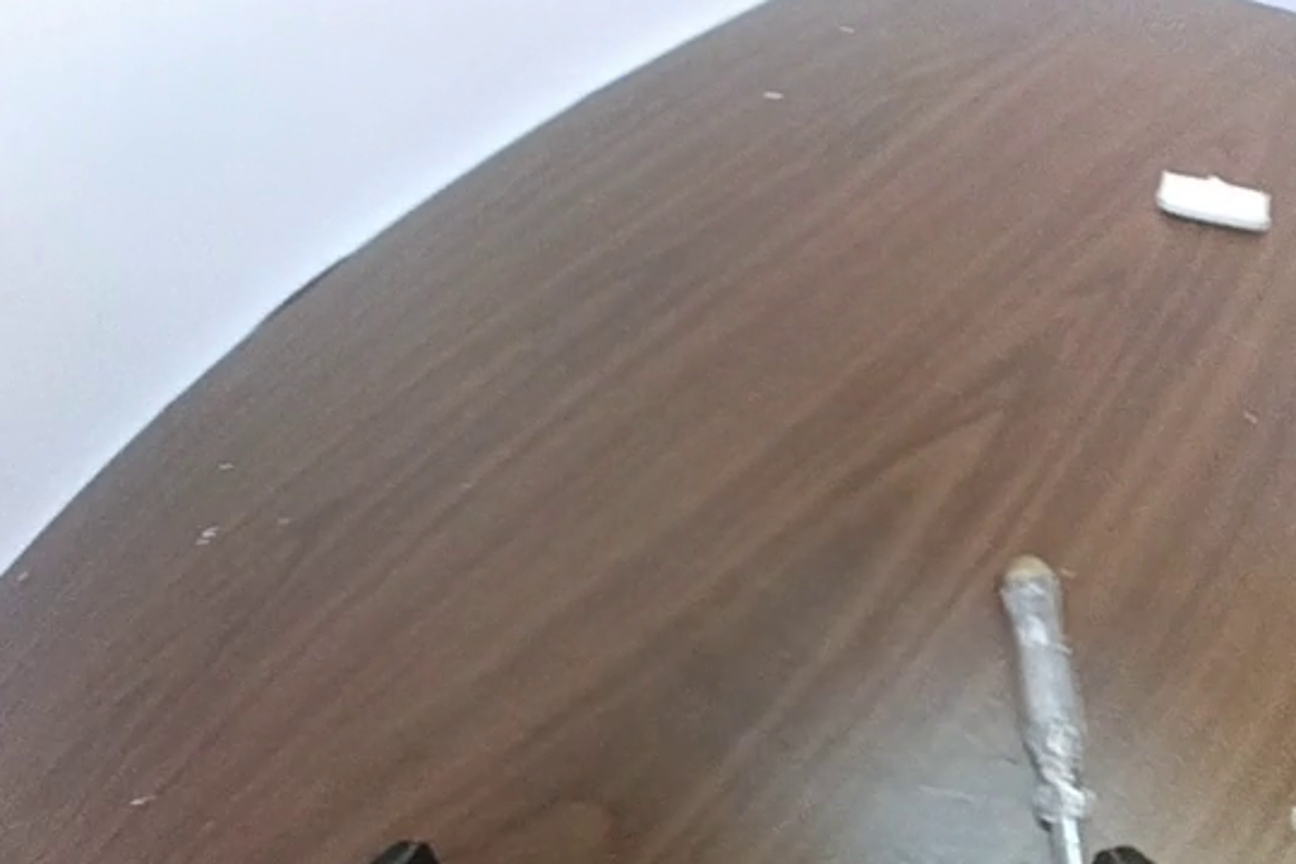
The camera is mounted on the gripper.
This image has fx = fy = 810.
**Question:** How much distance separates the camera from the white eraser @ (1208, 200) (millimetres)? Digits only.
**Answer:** 311

